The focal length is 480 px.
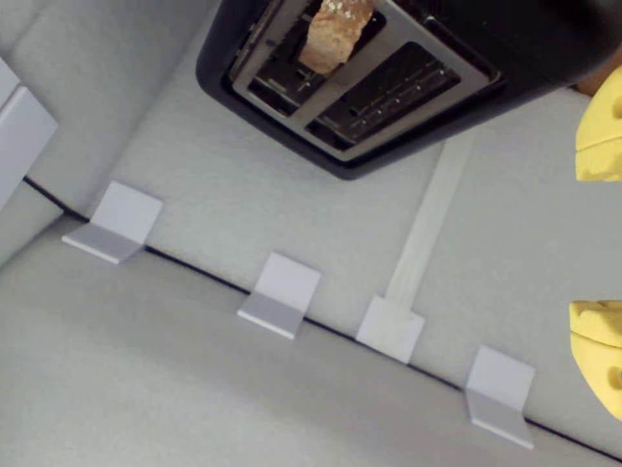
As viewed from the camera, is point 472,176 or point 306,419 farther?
point 472,176

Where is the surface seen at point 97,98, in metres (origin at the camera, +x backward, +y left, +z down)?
(-0.542, 0.237, -0.150)

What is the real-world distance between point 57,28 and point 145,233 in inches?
10.21

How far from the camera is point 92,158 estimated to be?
23.20 inches

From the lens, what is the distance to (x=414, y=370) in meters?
0.591

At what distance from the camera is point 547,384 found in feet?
1.959

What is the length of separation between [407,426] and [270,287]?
0.769 ft

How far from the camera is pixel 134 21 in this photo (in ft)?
1.775

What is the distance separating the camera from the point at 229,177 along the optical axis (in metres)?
0.647

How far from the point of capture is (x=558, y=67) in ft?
1.075

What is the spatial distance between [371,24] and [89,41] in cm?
29.7

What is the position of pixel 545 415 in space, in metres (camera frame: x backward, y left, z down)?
(-0.586, -0.290, 0.225)

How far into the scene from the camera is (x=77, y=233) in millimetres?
592

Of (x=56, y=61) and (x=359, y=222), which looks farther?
(x=359, y=222)

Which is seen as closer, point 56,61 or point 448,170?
point 56,61

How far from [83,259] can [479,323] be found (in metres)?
0.495

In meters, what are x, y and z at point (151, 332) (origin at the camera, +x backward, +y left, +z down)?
(-0.523, 0.175, 0.108)

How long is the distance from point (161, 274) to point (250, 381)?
0.582ft

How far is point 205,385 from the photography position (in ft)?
1.633

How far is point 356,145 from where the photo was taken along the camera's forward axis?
1.703 feet

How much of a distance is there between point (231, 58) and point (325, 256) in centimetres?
27.3
